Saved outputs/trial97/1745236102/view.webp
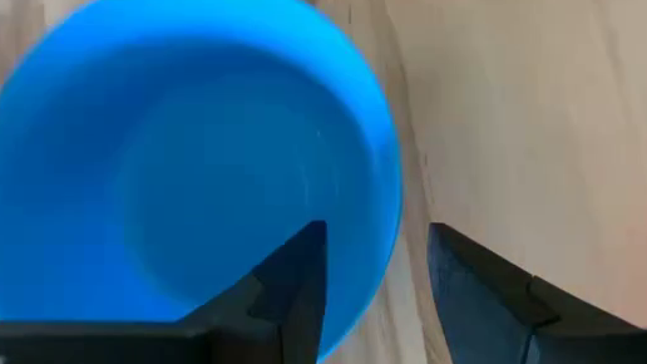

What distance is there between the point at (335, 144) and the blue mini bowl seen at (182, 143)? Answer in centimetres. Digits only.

5.5

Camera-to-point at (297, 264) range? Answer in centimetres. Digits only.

7.8

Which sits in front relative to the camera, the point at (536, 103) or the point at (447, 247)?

point at (447, 247)

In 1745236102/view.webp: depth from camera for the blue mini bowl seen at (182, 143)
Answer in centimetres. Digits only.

14.7

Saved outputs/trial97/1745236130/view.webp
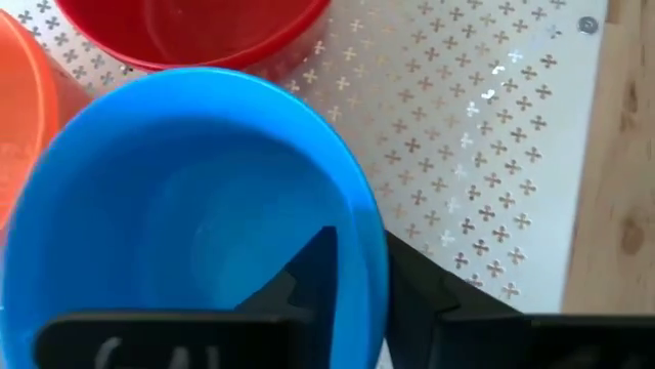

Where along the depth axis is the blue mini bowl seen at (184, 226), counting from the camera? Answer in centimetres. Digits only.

13.0

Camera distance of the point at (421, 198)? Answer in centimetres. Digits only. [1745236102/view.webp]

13.1

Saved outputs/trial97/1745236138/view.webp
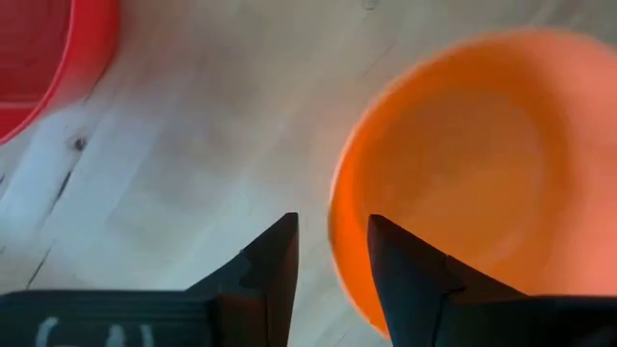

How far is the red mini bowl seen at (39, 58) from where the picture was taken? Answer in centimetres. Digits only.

12.8

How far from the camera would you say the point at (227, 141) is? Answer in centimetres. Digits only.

14.2

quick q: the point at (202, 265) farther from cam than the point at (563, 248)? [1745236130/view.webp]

no

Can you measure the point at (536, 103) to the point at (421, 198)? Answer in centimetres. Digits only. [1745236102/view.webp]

4.9

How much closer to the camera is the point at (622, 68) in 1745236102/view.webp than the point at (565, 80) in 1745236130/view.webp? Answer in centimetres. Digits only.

5.7

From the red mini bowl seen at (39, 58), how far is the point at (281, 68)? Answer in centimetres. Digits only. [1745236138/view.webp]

10.0

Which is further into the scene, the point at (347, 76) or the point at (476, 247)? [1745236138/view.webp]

point at (476, 247)

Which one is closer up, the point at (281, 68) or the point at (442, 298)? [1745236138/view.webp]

point at (442, 298)

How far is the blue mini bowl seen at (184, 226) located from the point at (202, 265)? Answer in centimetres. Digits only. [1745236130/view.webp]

1.7

